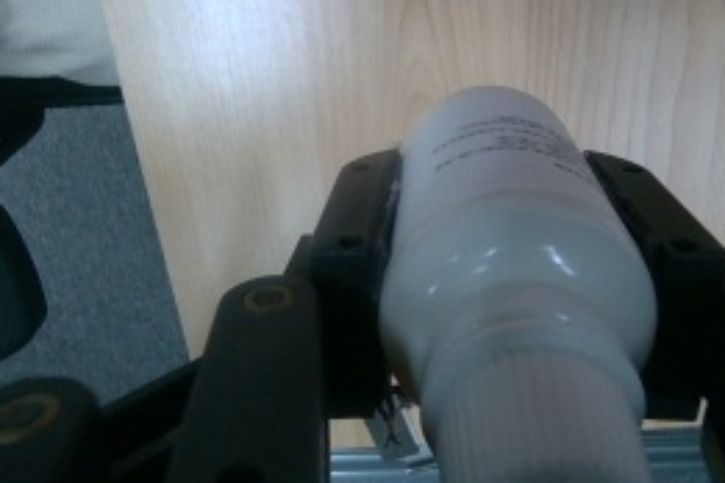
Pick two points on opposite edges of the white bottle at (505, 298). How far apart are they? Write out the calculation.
True size ≈ 3.2 cm
Endpoints: (381, 298), (651, 298)
Size in pixels = 651 - 381 = 270 px
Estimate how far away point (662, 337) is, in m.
0.08
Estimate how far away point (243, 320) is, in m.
0.07
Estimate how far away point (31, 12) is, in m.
0.28
